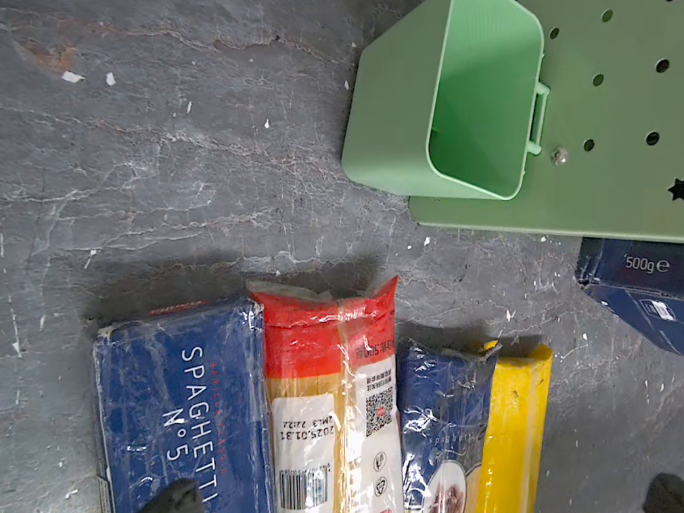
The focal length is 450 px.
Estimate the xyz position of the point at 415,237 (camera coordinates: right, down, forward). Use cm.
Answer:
(5.5, -1.3, 32.2)

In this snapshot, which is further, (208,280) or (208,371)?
(208,280)

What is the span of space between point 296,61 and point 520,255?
0.24m

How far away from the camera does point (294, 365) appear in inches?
10.17

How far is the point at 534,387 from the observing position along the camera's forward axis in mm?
366

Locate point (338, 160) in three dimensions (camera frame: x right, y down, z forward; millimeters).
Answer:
(1, -56, 288)

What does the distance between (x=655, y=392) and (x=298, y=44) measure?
0.57 metres

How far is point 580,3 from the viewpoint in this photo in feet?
0.69

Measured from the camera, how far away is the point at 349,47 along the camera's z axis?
285 millimetres

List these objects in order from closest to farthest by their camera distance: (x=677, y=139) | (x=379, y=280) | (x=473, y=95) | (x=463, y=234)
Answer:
1. (x=677, y=139)
2. (x=473, y=95)
3. (x=379, y=280)
4. (x=463, y=234)

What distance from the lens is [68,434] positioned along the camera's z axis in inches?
9.33

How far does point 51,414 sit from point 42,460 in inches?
0.75

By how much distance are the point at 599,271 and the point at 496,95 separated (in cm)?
10.5

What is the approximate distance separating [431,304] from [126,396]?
20.0cm

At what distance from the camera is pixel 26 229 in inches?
8.80

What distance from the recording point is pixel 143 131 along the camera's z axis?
24.0cm

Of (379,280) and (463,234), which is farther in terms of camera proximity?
(463,234)

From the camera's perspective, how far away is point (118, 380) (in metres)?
0.21

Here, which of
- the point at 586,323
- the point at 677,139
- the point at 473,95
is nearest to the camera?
the point at 677,139

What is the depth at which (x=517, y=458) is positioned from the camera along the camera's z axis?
0.36 meters

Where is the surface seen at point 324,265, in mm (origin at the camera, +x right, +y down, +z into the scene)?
(-7, 5, 291)

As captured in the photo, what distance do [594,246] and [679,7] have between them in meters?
0.10

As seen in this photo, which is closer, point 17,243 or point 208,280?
point 17,243
